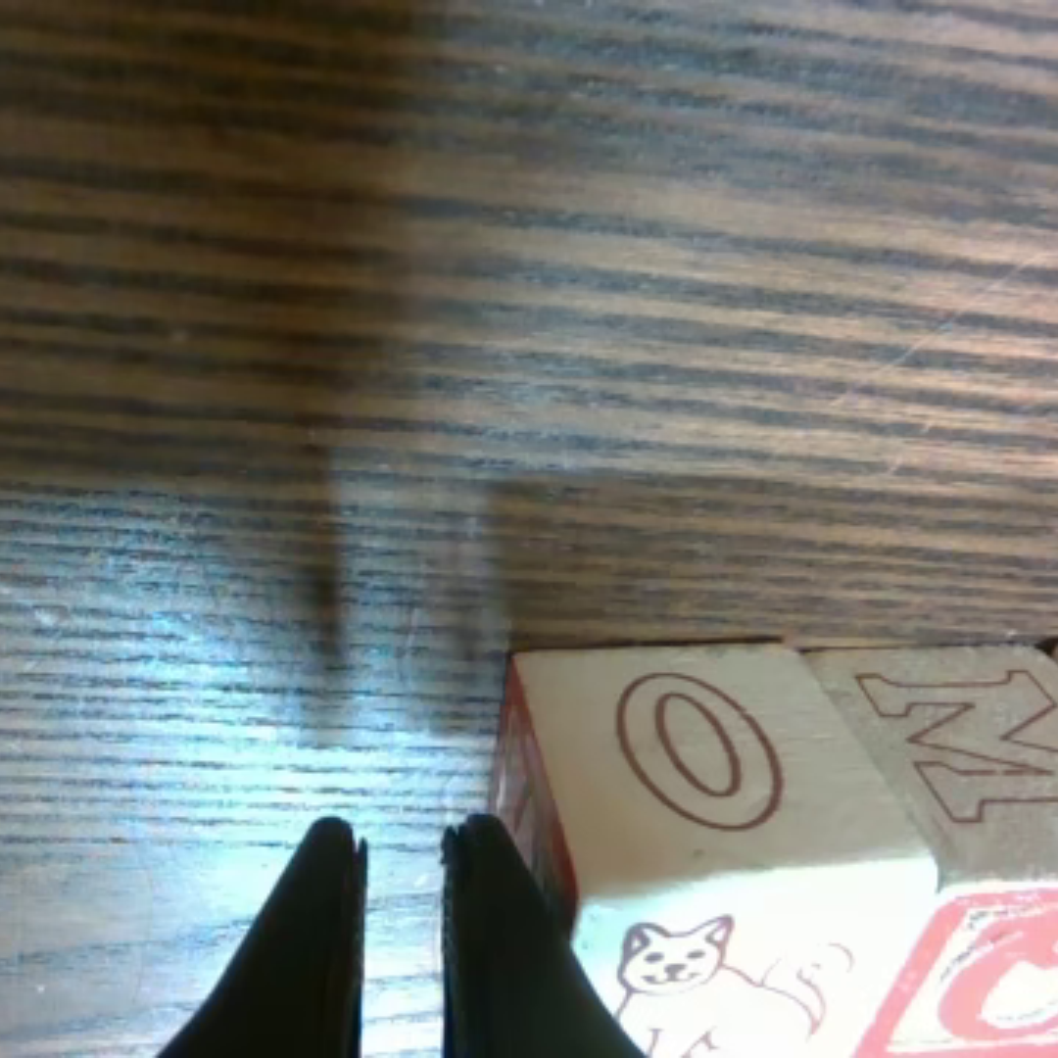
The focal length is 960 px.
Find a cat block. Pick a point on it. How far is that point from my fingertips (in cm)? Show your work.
Where the fingertips would meet: at (383, 870), depth ≈ 9.5 cm
Cat block: at (697, 806), depth ≈ 8.1 cm
Ahead = object depth − fingertip depth = 8.1 − 9.5 = -1.4 cm
Right of the fingertips ≈ 2.7 cm
Down from the fingertips ≈ -1.0 cm
Distance = √(ahead² + right² + down²) = √((-1.4)² + 2.7² + (-1.0)²) = 3.2 cm
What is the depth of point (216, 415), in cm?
8.2
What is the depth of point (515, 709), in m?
0.10
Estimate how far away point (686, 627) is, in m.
0.10
